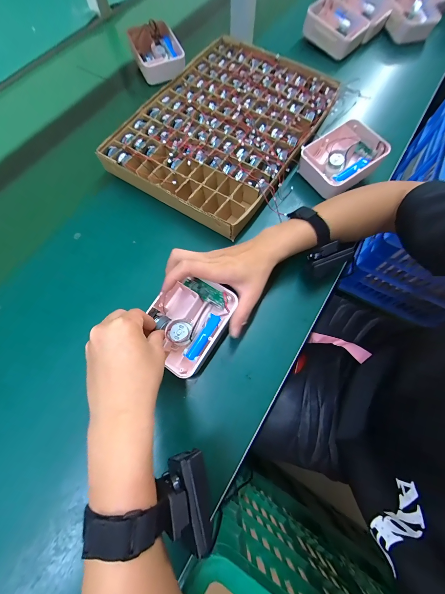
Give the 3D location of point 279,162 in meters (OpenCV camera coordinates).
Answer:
(0.098, -0.233, 0.417)

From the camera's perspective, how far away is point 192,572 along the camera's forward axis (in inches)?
8.26

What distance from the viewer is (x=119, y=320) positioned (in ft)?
0.75

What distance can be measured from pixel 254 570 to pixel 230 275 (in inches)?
11.99

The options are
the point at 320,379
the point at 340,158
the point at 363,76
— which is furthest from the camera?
the point at 363,76

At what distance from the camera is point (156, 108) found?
0.46 meters

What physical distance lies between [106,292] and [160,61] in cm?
53.2

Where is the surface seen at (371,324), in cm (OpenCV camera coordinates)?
(33.7, 6.2, 54.3)

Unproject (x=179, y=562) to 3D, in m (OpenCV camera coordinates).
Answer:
(-0.037, 0.230, 0.209)

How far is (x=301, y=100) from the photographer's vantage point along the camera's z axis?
479 mm

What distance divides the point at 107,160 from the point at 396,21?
0.84 meters

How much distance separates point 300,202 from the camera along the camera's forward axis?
442mm

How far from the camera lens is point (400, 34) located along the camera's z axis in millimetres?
641

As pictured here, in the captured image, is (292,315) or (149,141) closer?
(292,315)

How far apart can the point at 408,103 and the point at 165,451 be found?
1.05 m

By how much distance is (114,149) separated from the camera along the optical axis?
1.399 feet

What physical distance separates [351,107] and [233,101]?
29.0cm

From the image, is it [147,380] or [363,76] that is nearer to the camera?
[147,380]

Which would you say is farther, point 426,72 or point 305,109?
point 426,72

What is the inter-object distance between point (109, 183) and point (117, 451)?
0.48 meters

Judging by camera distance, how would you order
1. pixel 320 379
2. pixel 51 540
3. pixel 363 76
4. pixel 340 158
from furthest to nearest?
pixel 363 76
pixel 320 379
pixel 340 158
pixel 51 540

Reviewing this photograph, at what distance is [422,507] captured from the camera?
0.22 metres

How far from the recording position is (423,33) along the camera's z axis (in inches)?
26.45
